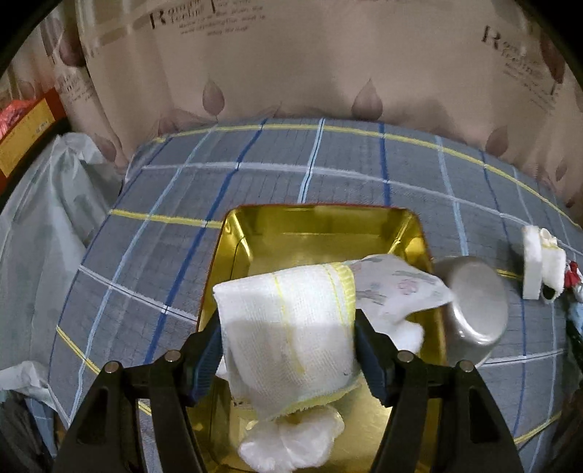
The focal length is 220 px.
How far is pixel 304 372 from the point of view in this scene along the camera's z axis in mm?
89

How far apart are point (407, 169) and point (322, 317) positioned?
10.88 inches

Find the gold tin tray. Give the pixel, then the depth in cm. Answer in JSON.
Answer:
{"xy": [313, 222], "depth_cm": 20.7}

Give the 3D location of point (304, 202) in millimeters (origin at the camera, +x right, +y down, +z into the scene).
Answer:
(19, -56, 253)

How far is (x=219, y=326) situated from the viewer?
3.70 inches

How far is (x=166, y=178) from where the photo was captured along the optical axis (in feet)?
1.021

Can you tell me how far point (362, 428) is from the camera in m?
0.131

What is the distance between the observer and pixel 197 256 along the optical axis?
0.750ft

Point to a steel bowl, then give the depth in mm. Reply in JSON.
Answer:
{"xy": [473, 309], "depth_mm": 132}

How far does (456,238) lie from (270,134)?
0.316m

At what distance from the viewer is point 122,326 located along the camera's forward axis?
18.9 cm

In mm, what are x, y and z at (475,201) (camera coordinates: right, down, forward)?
(278, -73, 239)

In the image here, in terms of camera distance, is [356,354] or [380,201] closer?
[356,354]

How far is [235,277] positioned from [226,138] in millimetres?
270

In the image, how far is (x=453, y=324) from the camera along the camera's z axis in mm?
135

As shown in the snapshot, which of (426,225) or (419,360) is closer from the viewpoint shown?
(419,360)

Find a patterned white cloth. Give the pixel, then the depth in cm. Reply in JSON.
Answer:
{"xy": [396, 287], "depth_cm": 14.5}

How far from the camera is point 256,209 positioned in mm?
196

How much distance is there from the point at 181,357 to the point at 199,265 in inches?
6.46

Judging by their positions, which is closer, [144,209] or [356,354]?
[356,354]
